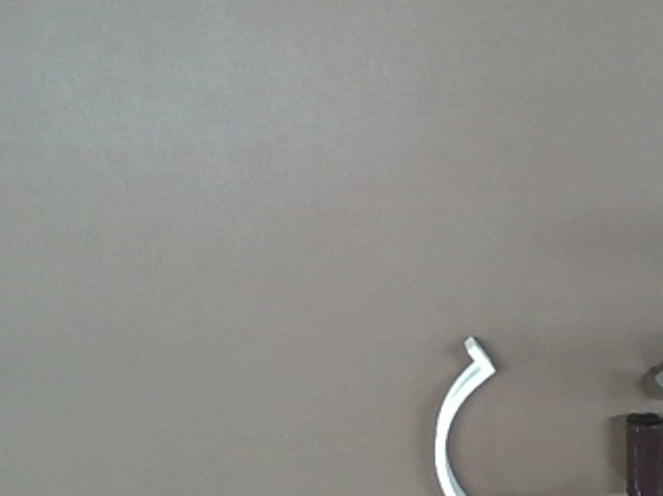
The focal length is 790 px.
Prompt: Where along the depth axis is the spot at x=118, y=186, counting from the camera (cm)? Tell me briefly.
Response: Around 61.2 cm.

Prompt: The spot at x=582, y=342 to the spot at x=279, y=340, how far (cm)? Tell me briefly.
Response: About 22.9 cm, straight-line.

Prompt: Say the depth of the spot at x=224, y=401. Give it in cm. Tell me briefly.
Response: Looks like 62.0 cm.

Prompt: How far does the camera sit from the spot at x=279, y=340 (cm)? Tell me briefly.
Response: Estimated at 60.7 cm.

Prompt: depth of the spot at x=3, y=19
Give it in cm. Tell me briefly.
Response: Roughly 61.1 cm from the viewpoint.

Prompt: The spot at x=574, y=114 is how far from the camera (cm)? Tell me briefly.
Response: Roughly 55.2 cm from the viewpoint.

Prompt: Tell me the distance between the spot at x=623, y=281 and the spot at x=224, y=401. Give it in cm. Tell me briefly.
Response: Close to 31.7 cm.

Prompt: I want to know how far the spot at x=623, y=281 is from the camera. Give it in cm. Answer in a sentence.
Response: I'd say 56.0 cm.

